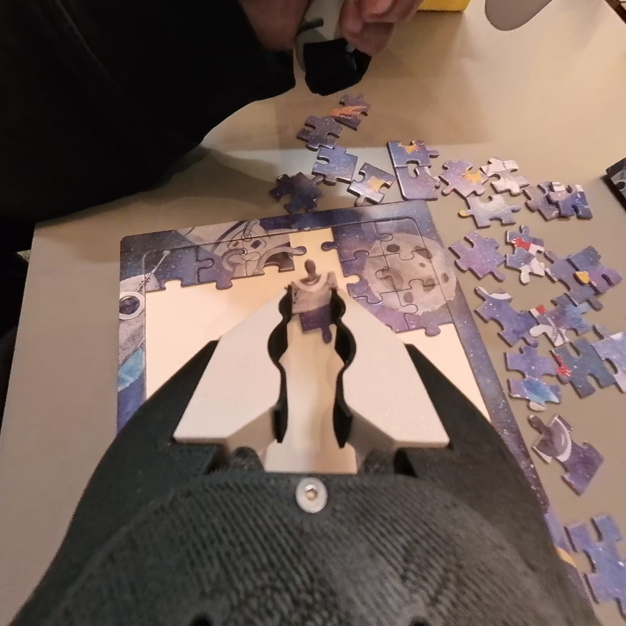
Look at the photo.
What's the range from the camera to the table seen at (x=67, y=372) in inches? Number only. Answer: 6
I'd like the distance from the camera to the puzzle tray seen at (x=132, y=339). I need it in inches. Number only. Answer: 6
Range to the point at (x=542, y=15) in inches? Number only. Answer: 12
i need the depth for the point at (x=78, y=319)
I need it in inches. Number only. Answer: 6
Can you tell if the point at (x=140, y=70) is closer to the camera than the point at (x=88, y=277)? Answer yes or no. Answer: yes
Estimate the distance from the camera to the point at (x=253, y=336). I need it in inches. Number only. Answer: 4
